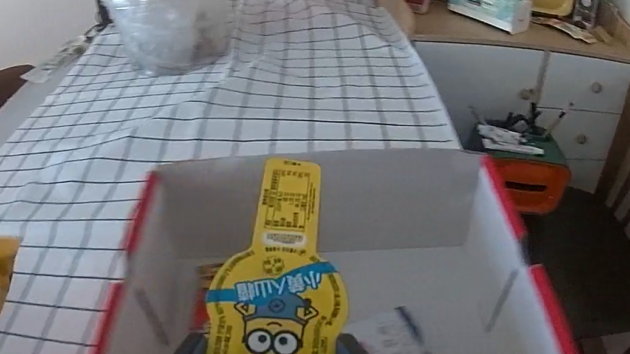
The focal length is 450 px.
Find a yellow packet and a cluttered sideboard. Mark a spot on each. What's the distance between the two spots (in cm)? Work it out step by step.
Yellow packet: at (276, 299), depth ≈ 15.7 cm
Cluttered sideboard: at (482, 68), depth ≈ 77.6 cm
Offset in the image plane ≈ 54.0 cm
Depth offset = 77.6 − 15.7 = 61.9 cm
Straight-line distance = √(offset in the image plane² + depth offset²) = √(54.0² + 61.9²) = 82.1 cm
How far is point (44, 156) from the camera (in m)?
0.61
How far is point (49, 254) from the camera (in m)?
0.46
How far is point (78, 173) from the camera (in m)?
0.55
